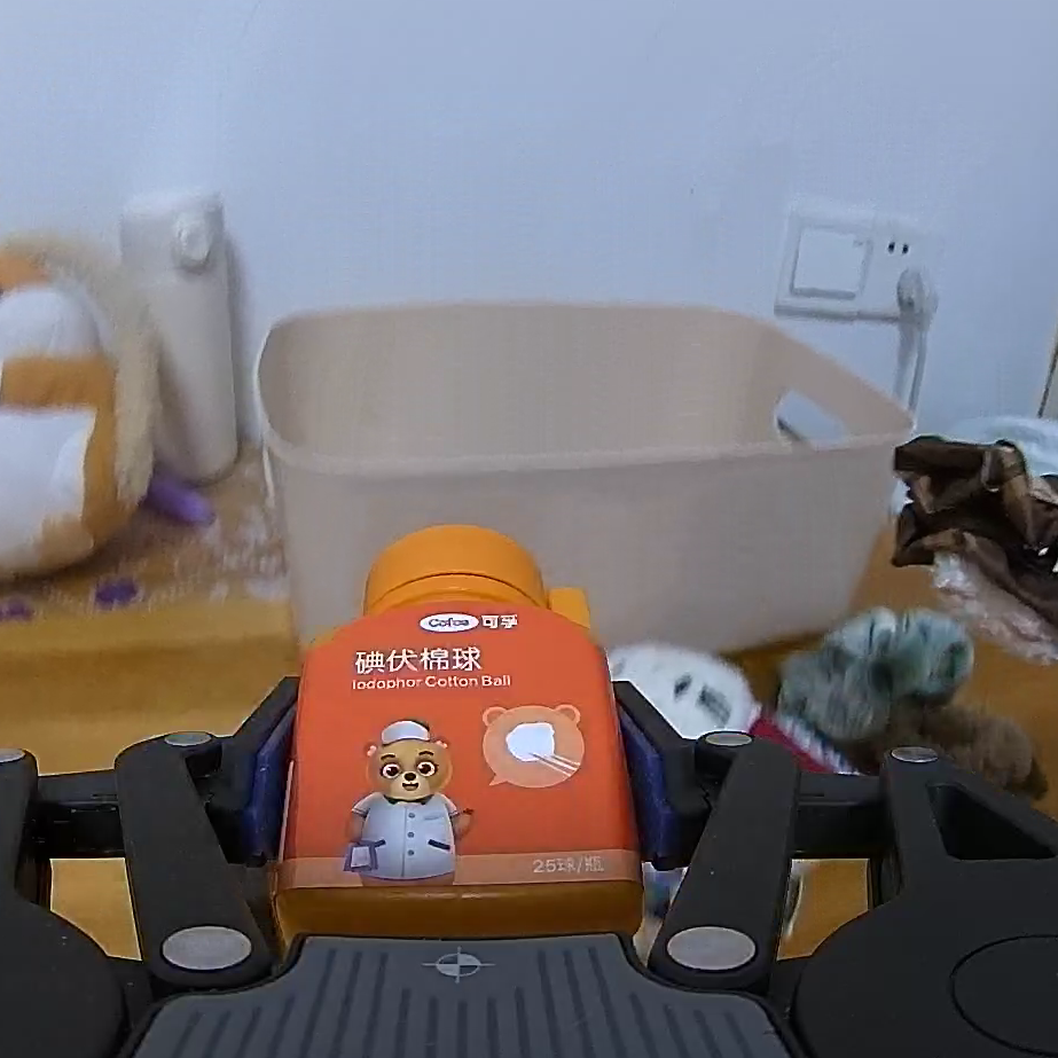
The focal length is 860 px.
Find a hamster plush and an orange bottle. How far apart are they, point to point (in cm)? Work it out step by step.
Hamster plush: at (25, 373), depth: about 37.1 cm
Orange bottle: at (459, 772), depth: about 11.0 cm
Difference in the image plane: about 22.9 cm
Depth difference = 37.1 - 11.0 = 26.1 cm
Distance = sqrt(difference in the image plane^2 + depth difference^2) = sqrt(22.9^2 + 26.1^2) = 34.7 cm
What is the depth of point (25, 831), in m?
0.08
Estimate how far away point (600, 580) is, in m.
0.33
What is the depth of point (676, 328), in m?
0.51
